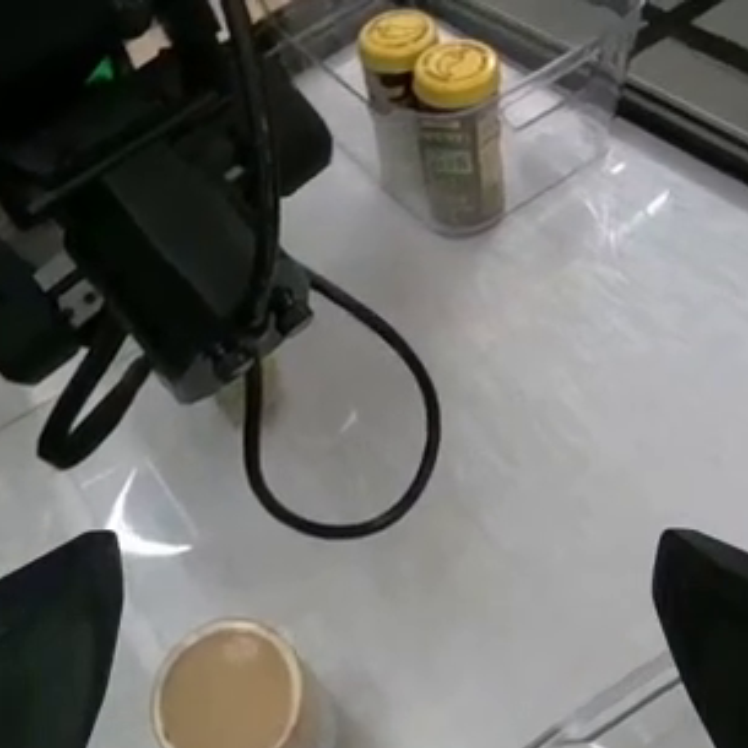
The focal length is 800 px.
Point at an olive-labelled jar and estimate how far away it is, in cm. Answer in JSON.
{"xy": [452, 72], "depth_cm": 45.1}
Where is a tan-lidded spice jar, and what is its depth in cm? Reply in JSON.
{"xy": [241, 702], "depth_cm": 29.3}
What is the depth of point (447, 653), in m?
0.394
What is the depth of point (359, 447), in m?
0.468
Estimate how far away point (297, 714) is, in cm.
28.5
